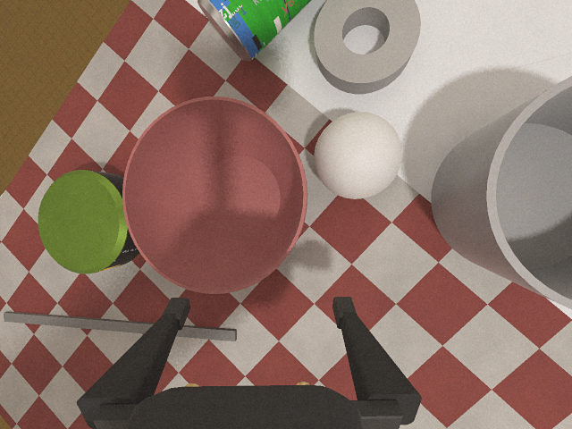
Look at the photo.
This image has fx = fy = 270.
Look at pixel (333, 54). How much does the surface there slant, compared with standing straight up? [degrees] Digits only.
90

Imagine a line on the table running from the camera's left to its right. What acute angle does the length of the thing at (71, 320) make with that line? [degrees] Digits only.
0

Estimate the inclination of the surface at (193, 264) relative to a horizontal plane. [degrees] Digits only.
69

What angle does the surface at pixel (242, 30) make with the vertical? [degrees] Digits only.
35

